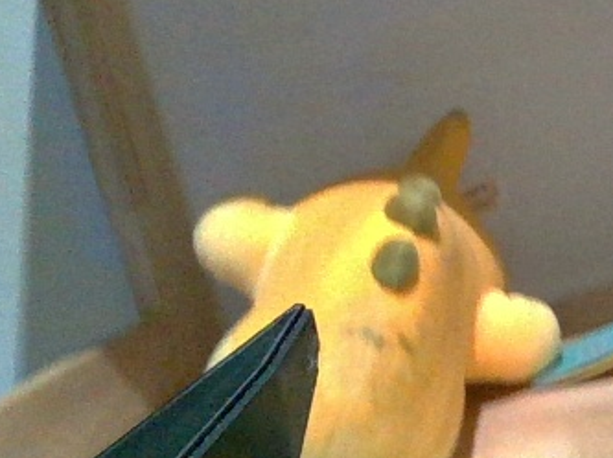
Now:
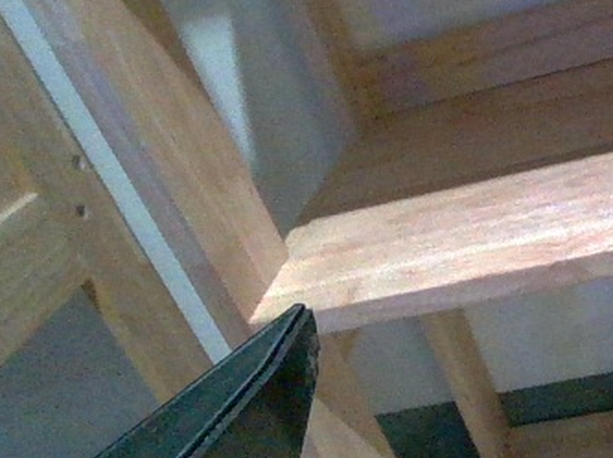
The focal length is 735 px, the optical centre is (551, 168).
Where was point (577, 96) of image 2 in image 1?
out of view
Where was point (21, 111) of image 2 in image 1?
out of view
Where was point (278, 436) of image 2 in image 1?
on the gripper
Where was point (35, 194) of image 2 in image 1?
out of view
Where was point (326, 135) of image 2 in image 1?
out of view
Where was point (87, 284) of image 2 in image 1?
out of view
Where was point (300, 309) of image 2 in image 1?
on the gripper
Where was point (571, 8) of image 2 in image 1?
out of view
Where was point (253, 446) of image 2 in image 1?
on the gripper
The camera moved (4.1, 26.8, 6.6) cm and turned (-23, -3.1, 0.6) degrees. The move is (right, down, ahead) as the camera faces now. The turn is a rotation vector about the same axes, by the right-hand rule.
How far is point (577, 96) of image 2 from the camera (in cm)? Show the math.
Match in image 1: out of view, so can't triangulate
Estimated depth ≈ 56.1 cm
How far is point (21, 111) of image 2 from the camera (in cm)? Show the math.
Match in image 1: out of view, so can't triangulate
Estimated depth ≈ 56.7 cm
